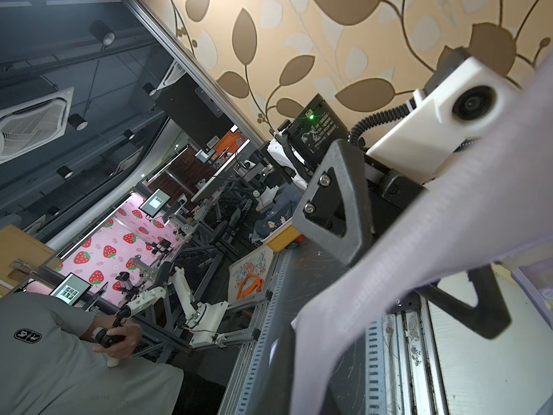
Prompt: Is it the case that the spot at x=541, y=306 is closer to the camera than the spot at x=389, y=350?
Response: Yes.

Prompt: Is it the case that the spot at x=507, y=72 is closer to the camera than the spot at x=213, y=54?
Response: Yes.

Prompt: Is it the case that the spot at x=353, y=107 is closer to the camera than the spot at x=190, y=103?
Response: Yes.

Prompt: How far is the spot at x=213, y=337 from me, looking through this camera? Roughly is fine.
Response: 94 centimetres.

Prompt: How far is the spot at x=190, y=103 away from the spot at x=541, y=306? Roughly is fine.
Response: 105 centimetres.

Prompt: What is the distance between the spot at x=389, y=350 and the spot at x=213, y=337, measured point to point? Roughly is fine.
Response: 72 centimetres.

